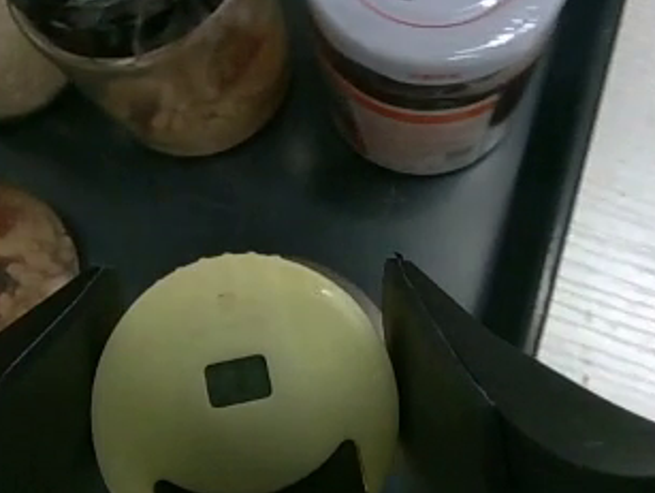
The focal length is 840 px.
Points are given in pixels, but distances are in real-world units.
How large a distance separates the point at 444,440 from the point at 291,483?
2.8 centimetres

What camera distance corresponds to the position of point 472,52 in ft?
0.576

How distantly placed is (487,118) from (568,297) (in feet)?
0.226

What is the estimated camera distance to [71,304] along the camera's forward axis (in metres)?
0.120

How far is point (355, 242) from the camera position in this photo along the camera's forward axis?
0.265 metres

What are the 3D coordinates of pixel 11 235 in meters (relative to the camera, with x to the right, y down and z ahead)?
(-0.090, -0.003, 0.234)

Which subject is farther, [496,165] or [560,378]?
[496,165]

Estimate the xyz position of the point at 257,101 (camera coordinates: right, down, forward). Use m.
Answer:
(-0.021, -0.044, 0.251)

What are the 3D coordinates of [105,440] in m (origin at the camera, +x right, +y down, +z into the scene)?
(-0.030, 0.026, 0.114)

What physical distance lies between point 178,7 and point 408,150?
0.273 ft

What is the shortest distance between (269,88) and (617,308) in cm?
12.3

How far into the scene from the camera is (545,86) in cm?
26.8

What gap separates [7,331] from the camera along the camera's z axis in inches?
4.32

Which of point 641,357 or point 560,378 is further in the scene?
point 641,357

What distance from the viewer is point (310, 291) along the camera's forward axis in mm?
116

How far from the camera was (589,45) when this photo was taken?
25.3 centimetres

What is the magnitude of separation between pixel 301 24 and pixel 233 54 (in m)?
0.071

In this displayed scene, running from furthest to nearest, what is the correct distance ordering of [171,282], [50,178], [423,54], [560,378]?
1. [50,178]
2. [423,54]
3. [171,282]
4. [560,378]

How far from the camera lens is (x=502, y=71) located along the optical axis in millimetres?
186

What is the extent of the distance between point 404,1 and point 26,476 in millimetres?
126

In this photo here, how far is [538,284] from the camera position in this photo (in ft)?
0.797

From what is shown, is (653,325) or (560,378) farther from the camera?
(653,325)

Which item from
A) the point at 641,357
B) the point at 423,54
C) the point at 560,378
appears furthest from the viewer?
the point at 641,357
